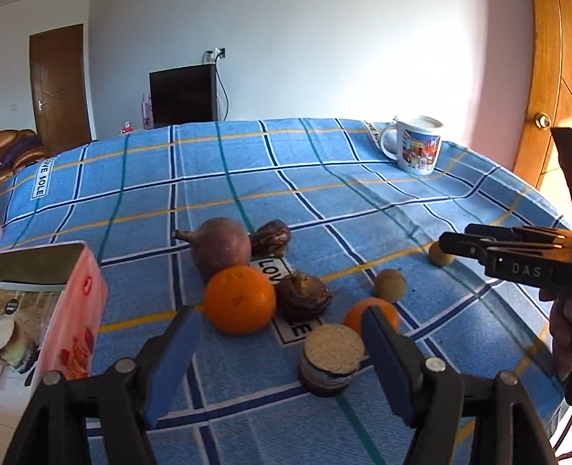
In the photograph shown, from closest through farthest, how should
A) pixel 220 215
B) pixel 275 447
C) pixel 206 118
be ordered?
pixel 275 447, pixel 220 215, pixel 206 118

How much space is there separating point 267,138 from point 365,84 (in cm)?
93.9

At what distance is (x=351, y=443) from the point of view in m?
0.11

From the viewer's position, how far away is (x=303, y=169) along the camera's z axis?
419 mm

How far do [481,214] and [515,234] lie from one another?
183 millimetres

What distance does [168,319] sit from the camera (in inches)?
6.79

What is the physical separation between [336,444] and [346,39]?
1.39 m

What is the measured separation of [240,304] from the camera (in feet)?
0.51

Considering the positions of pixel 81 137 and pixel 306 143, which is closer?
pixel 306 143

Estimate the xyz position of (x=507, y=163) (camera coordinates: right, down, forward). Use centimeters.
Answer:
(88.4, -28.2, 81.0)

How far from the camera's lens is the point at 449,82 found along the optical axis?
871mm

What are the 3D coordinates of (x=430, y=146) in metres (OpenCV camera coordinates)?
(0.251, -0.151, 0.416)

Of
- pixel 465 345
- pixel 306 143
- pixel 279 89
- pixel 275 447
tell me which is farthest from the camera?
pixel 279 89

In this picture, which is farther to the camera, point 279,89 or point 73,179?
point 279,89

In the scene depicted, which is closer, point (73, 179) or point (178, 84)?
point (73, 179)

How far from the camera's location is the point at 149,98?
1936 millimetres

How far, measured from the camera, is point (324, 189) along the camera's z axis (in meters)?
0.36

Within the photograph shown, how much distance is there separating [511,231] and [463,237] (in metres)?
0.06

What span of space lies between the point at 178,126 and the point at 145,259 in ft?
0.93

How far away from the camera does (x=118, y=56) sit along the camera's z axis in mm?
2170

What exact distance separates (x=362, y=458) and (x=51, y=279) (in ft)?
0.88

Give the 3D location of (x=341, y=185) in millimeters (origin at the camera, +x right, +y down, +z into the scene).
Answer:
(76, -65, 372)

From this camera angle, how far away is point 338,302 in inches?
7.82
